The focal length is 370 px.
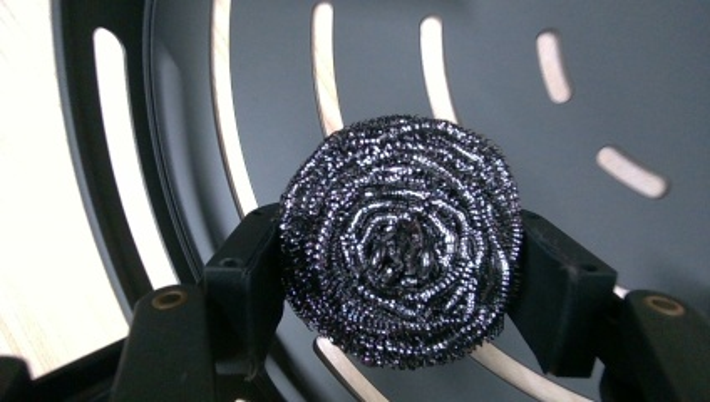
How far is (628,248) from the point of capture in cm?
12.5

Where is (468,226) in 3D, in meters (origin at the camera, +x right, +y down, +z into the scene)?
(0.020, 0.005, 0.065)

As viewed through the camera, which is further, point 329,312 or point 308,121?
point 308,121

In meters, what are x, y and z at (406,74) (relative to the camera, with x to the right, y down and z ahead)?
(0.019, -0.046, 0.133)

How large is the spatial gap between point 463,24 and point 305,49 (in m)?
0.058

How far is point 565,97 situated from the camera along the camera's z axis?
0.417 ft

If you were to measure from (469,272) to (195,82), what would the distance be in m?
0.127

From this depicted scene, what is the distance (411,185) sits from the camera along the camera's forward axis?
6.5 cm

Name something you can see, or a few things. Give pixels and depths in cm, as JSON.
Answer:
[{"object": "round coiled steel-wool scourer", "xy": [402, 243], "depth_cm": 6.5}]

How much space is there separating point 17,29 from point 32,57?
0.014 metres

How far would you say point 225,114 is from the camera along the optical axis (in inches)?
5.55

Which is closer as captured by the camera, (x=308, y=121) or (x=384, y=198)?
(x=384, y=198)

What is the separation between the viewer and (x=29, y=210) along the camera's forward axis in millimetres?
152

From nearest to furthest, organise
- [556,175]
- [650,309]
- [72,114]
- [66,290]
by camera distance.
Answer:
1. [650,309]
2. [72,114]
3. [556,175]
4. [66,290]

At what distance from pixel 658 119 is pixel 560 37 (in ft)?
0.143

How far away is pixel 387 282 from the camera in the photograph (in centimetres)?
6.6

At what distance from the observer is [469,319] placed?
68mm

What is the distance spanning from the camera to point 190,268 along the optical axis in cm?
13.9
